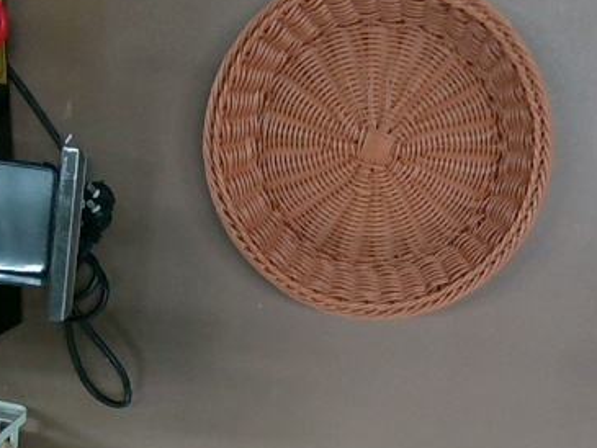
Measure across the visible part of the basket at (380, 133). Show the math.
Actual size ≈ 29.5 cm
Opposite edges: (205, 140), (552, 140)
Size in pixels = 552 − 205 = 347 px
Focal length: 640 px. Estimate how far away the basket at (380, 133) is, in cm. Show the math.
Distance = focal length × actual size ÷ size in pixels = 640 × 29.5 ÷ 347 = 54.4 cm
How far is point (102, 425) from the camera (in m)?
0.667
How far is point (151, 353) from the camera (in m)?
0.646
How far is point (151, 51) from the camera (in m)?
0.575
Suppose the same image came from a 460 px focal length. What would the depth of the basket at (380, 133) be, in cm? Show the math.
Distance = focal length × actual size ÷ size in pixels = 460 × 29.5 ÷ 347 = 39.1 cm
